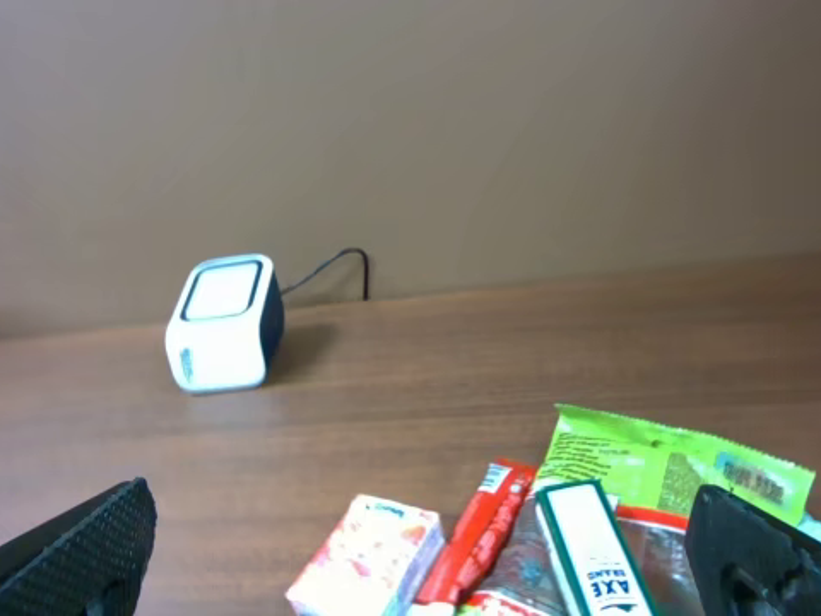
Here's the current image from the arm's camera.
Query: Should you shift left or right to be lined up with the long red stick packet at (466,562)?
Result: Right.
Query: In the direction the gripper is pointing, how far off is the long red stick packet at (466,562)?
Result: 0.131 m.
